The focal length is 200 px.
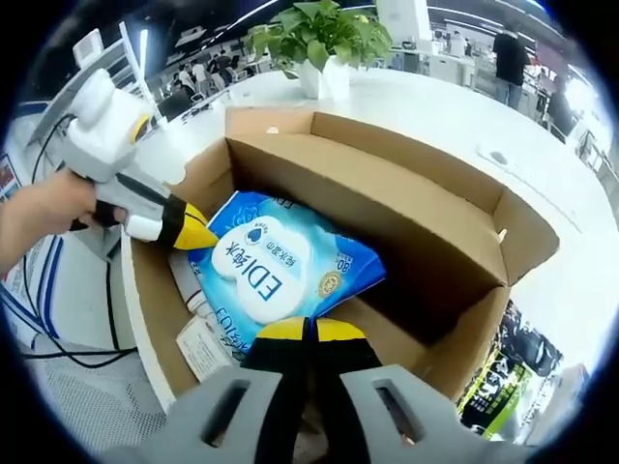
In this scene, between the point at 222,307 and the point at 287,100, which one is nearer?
the point at 222,307

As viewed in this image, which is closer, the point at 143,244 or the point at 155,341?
the point at 155,341

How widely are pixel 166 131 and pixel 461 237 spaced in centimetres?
126.9

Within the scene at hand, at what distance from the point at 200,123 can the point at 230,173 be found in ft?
2.076

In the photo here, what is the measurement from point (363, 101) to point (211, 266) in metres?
0.499

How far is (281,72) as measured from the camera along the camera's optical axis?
40.78 inches

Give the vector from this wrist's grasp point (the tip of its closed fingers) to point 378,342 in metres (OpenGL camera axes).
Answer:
(0.042, -0.034, -0.007)

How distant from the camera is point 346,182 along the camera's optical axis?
12.5 cm

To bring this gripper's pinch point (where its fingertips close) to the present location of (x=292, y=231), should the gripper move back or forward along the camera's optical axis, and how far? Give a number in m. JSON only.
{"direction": "forward", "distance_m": 0.030}

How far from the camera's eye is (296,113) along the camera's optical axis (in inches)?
10.85

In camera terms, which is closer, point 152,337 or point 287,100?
point 152,337

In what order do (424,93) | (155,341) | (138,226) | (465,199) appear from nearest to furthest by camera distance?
(155,341) < (138,226) < (465,199) < (424,93)

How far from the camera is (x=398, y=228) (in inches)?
4.18

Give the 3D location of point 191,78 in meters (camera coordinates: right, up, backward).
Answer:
(-2.990, 3.742, -3.400)

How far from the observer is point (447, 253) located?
87 millimetres

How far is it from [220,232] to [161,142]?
2.969 ft

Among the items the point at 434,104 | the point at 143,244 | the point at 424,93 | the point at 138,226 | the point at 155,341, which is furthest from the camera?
the point at 424,93

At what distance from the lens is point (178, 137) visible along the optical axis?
0.626m

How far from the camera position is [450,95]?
43.8 centimetres

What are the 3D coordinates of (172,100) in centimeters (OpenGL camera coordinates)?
(-169.5, 157.7, -170.1)

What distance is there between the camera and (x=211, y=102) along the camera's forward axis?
2.439 feet

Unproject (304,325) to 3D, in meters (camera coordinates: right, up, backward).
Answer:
(-0.003, -0.050, -0.096)

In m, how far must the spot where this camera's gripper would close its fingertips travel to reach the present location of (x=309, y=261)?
0.037

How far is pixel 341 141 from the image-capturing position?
0.280 meters

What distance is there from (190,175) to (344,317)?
8.73 inches

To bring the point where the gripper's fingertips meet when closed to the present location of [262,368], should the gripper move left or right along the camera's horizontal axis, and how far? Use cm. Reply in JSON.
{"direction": "left", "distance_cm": 2.9}

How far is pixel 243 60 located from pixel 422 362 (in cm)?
620.9
